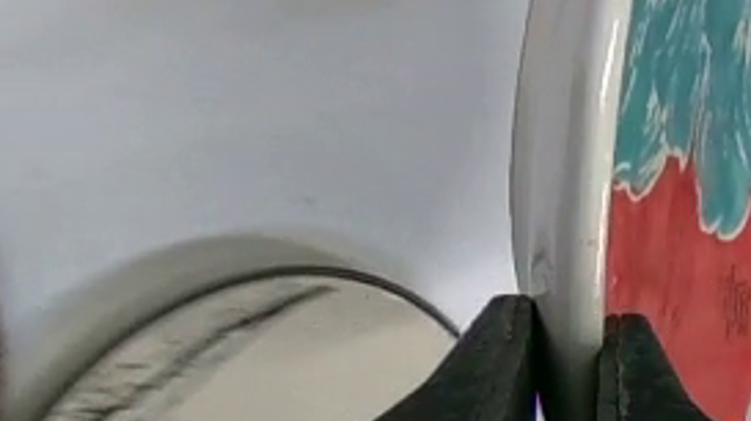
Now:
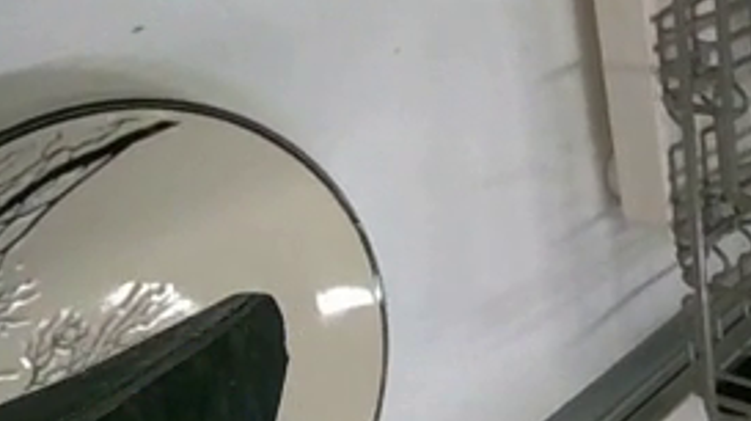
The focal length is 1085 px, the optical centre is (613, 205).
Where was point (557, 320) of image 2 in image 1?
out of view
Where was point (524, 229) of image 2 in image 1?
hidden
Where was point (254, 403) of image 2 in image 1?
on the gripper
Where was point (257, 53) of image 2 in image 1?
[408, 221]
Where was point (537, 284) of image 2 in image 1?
out of view
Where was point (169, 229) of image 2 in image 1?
[318, 382]
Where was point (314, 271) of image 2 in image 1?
out of view
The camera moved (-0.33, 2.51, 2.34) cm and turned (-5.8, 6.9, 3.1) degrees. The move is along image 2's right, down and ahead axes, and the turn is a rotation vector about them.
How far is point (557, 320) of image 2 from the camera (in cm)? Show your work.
Match in image 1: out of view, so can't triangulate
Estimated depth ≈ 57.5 cm
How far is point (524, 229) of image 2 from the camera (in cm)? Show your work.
Match in image 1: hidden, so can't triangulate
Estimated depth ≈ 54.1 cm
